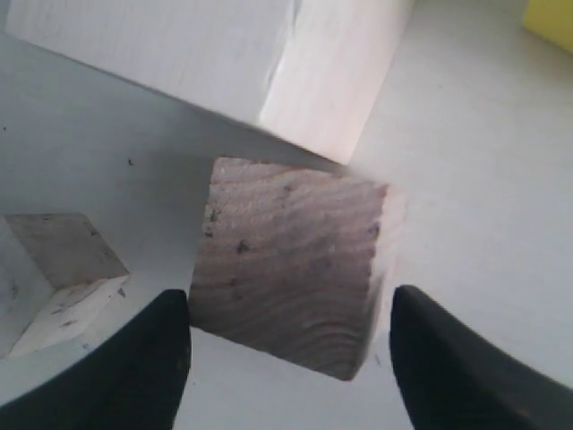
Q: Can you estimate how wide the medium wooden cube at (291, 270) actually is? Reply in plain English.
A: The physical width of the medium wooden cube at (291, 270) comes out to 5.0 cm.
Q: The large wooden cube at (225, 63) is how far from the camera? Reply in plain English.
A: Along the camera's viewing axis, the large wooden cube at (225, 63) is 8.9 cm out.
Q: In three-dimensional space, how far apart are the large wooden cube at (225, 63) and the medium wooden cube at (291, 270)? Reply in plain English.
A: The estimated distance from the medium wooden cube at (291, 270) to the large wooden cube at (225, 63) is 5.3 cm.
